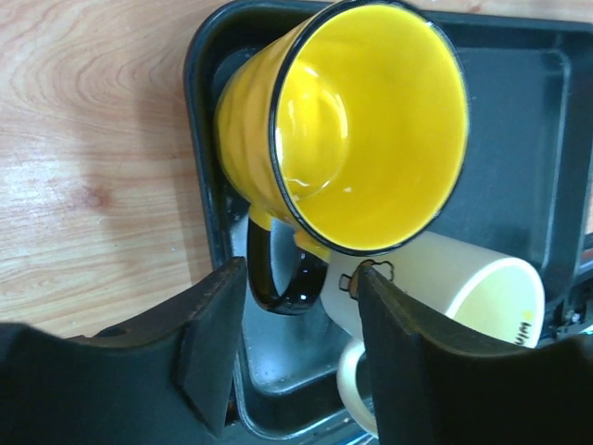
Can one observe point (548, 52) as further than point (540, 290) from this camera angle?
Yes

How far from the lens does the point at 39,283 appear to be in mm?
160

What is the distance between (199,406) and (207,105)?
13.0 centimetres

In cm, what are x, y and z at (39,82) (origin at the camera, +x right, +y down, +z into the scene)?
(-10.7, -5.8, 14.5)

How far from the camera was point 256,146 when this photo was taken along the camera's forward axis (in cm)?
12.2

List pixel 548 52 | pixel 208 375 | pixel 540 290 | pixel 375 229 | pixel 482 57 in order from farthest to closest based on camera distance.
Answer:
pixel 548 52 → pixel 482 57 → pixel 540 290 → pixel 375 229 → pixel 208 375

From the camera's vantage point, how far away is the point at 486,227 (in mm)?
301

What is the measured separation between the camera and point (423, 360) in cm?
6.2

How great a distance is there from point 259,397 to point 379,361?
0.154 m

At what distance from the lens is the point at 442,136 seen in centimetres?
15.0

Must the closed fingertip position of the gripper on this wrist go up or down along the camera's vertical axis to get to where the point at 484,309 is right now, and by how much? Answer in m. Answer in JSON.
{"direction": "down", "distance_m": 0.030}

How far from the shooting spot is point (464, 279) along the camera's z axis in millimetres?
151

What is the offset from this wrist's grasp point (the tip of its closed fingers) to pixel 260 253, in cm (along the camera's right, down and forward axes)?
(-1.9, -0.5, 2.4)

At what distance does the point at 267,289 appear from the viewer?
0.173 meters

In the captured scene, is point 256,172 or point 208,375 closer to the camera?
point 208,375

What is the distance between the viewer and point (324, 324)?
241 millimetres

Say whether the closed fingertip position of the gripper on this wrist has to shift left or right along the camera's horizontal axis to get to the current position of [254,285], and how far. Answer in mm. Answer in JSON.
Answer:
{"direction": "left", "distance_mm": 22}

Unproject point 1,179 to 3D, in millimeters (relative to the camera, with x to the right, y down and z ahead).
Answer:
(-122, -19, 145)

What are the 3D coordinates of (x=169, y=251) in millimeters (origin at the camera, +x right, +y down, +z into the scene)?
(-68, 13, 184)

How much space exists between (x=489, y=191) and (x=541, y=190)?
75 millimetres

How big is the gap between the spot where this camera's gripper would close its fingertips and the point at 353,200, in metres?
0.052

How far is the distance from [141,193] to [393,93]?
0.414ft

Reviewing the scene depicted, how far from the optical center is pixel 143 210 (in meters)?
0.174

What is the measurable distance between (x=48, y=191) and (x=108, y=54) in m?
0.064

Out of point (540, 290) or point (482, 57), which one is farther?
point (482, 57)

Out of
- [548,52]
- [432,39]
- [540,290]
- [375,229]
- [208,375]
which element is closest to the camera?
[208,375]

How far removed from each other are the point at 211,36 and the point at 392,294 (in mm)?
127
